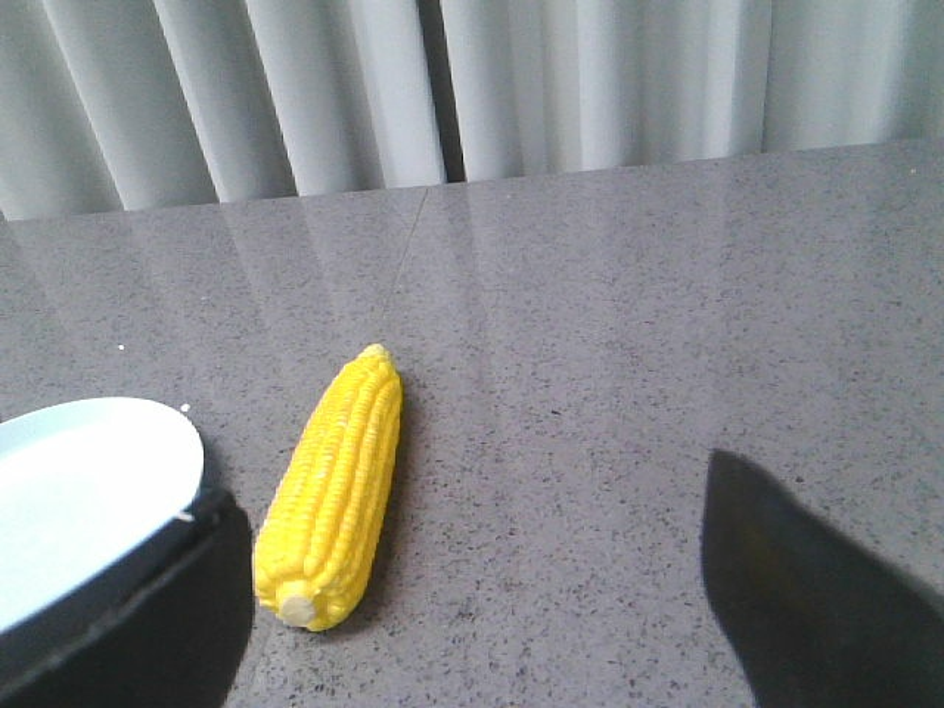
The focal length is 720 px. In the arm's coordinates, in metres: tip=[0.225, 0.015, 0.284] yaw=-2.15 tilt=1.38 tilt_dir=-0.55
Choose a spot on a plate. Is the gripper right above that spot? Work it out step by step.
Plate: pixel (96, 471)
Where the gripper would land: below the image
Gap right in the image ≈ -0.242 m
Gap up in the image ≈ 0.228 m
Image right, in the arm's axes = (cos(yaw), sin(yaw)) = (cos(-2.15), sin(-2.15)) = (-0.547, -0.837)
Image up, in the arm's axes = (-sin(yaw), cos(yaw)) = (0.837, -0.547)
Move = gap right × image right + gap up × image up = -0.242 × (-0.547, -0.837) + 0.228 × (0.837, -0.547) = (0.323, 0.078) m
Goal = tip + move = (0.225, 0.015) + (0.323, 0.078) = (0.548, 0.093) m
Distance to move = √(0.323² + 0.078²) = 0.332 m
Lined up (within 0.02 m)? 0.332 ≥ 0.02, so no
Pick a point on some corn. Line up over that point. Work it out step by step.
Corn: pixel (316, 545)
Where the gripper would land: below the image
Gap right in the image ≈ -0.085 m
Gap up in the image ≈ 0.121 m
Image right, in the arm's axes = (cos(yaw), sin(yaw)) = (cos(-2.15), sin(-2.15)) = (-0.547, -0.837)
Image up, in the arm's axes = (-sin(yaw), cos(yaw)) = (0.837, -0.547)
Move = gap right × image right + gap up × image up = -0.085 × (-0.547, -0.837) + 0.121 × (0.837, -0.547) = (0.148, 0.005) m
Goal = tip + move = (0.225, 0.015) + (0.148, 0.005) = (0.373, 0.020) m
Distance to move = √(0.148² + 0.005²) = 0.148 m
Lined up before moving (within 0.02 m)? 0.148 ≥ 0.02, so no
